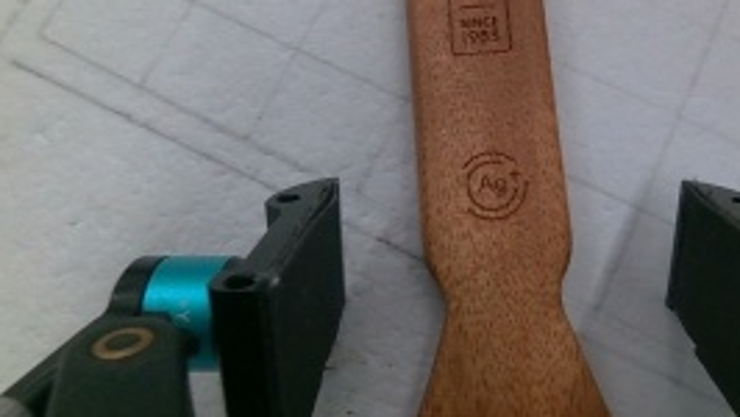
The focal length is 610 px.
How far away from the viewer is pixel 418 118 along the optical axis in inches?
4.14

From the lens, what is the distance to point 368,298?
10.8 centimetres

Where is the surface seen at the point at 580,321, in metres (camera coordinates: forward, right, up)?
(0.102, 0.037, -0.020)

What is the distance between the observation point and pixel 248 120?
0.118 metres

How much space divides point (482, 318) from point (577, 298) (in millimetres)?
19

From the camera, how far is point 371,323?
0.108 m

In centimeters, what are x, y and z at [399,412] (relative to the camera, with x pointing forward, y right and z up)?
(10.4, 0.5, -3.5)

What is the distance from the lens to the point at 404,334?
0.349 ft

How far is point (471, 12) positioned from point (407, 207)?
0.037 m

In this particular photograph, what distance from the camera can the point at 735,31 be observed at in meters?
0.107

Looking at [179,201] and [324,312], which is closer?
[324,312]

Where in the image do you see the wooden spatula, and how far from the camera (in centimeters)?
(493,207), 10.0 centimeters

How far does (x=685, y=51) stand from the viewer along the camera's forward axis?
0.108 metres

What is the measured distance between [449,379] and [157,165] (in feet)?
0.219

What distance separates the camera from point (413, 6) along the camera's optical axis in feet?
0.356

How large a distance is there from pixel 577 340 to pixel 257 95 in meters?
0.073

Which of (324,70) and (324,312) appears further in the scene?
(324,70)
